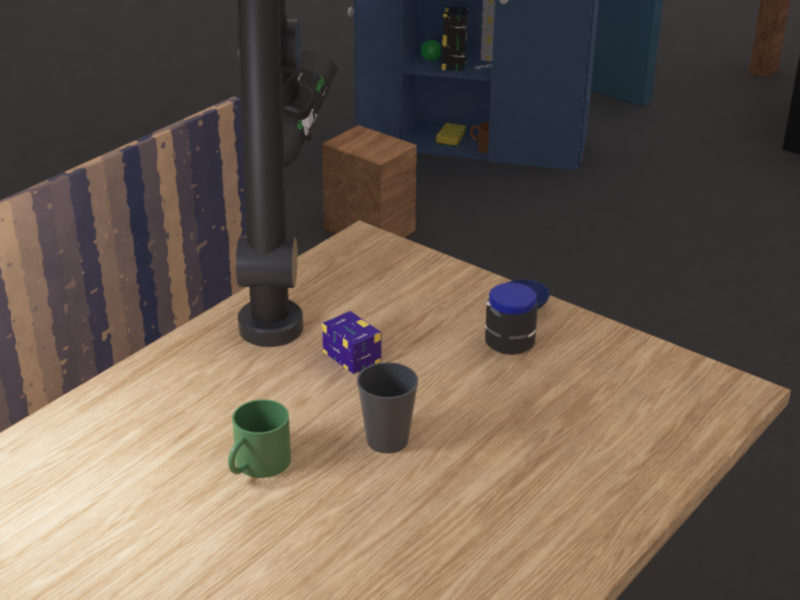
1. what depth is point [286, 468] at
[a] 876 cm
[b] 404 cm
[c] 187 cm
c
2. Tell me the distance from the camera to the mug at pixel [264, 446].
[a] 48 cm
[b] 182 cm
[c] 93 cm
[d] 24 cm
b
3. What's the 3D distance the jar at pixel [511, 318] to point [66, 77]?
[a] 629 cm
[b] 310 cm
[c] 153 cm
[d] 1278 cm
b
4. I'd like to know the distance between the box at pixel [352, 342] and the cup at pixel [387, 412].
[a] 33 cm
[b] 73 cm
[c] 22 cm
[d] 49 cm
c
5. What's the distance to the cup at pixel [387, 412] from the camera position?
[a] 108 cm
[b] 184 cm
b
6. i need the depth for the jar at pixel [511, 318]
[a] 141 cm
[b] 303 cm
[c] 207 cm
c
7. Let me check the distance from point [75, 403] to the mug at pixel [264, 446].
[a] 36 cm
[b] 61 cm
a
